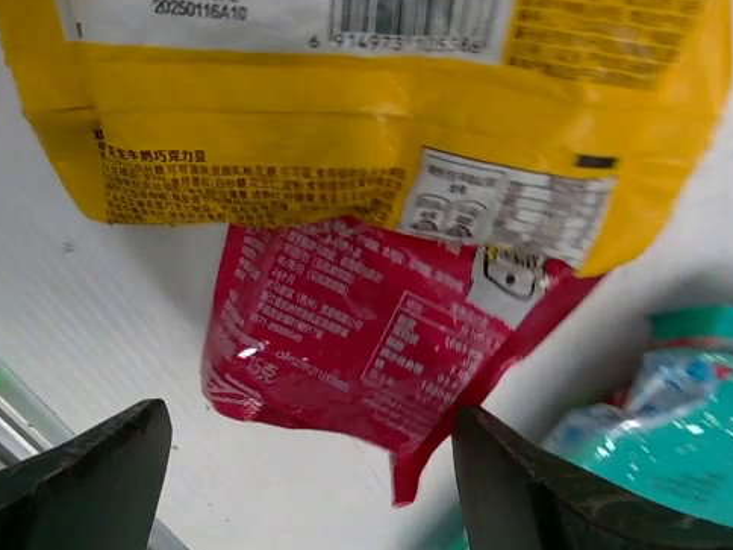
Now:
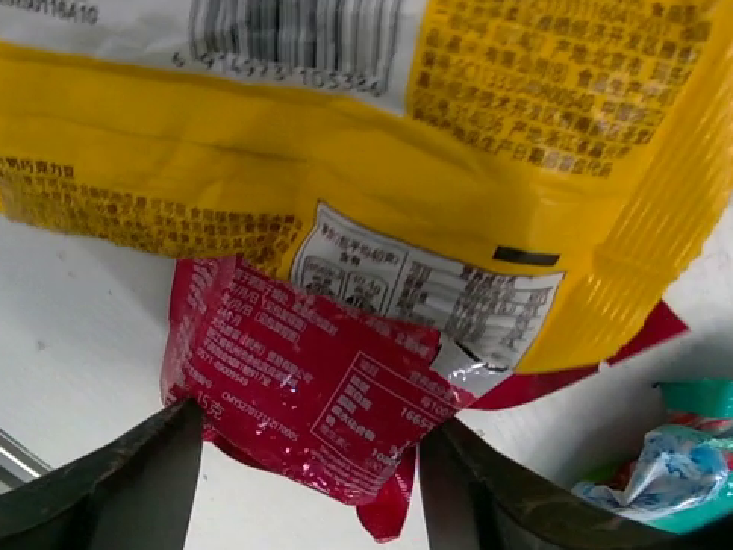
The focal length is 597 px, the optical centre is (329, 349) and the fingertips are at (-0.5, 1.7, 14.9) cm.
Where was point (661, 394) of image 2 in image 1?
[651, 327]
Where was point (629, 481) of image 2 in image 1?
[627, 394]
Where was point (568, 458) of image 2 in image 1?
[562, 387]
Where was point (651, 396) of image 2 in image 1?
[643, 328]
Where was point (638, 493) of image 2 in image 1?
[640, 405]
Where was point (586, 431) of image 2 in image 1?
[582, 360]
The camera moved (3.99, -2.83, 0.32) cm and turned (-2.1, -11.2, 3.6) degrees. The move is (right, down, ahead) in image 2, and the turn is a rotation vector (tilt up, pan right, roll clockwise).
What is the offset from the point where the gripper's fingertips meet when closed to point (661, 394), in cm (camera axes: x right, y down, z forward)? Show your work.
In image 1: (651, 327)
Lens distortion: small
Without the rotation = (651, 327) rotated by (2.1, 11.2, -3.6) degrees = (820, 273)
Shift in x = 820 - 661 = 159 px
Pixels from centre = 820 - 329 = 491 px
Depth = (focal length * move right - pixels from centre * move ahead) / shift = (597 * 3.99 - 491 * 0.32) / 159 = (2382.03 - 157.12) / 159 = 2224.91 / 159 = 14.0 cm
Right of the camera = (x - centre x) * depth / focal length = (661 - 329) * 14.0 / 597 = 7.8 cm
Down from the camera = (y - centre y) * depth / focal length = (394 - 349) * 14.0 / 597 = 1.1 cm
From the fingertips = (right, down, depth) - fingertips = (7.8, 1.1, 14.0) - (-0.5, 1.7, 14.9) = (8.3, -0.6, -0.9) cm
Between the fingers? no
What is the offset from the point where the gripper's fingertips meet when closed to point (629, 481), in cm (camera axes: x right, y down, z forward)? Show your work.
In image 1: (627, 394)
Lens distortion: small
Without the rotation = (627, 394) rotated by (2.1, 11.2, -3.6) degrees = (792, 351)
Shift in x = 792 - 629 = 163 px
Pixels from centre = 792 - 329 = 463 px
Depth = (focal length * move right - pixels from centre * move ahead) / shift = (597 * 3.99 - 463 * 0.32) / 163 = (2382.03 - 148.16) / 163 = 2233.87 / 163 = 13.7 cm
Right of the camera = (x - centre x) * depth / focal length = (629 - 329) * 13.7 / 597 = 6.9 cm
Down from the camera = (y - centre y) * depth / focal length = (481 - 349) * 13.7 / 597 = 3.0 cm
From the fingertips = (right, down, depth) - fingertips = (6.9, 3.0, 13.7) - (-0.5, 1.7, 14.9) = (7.4, 1.3, -1.2) cm
Between the fingers? no
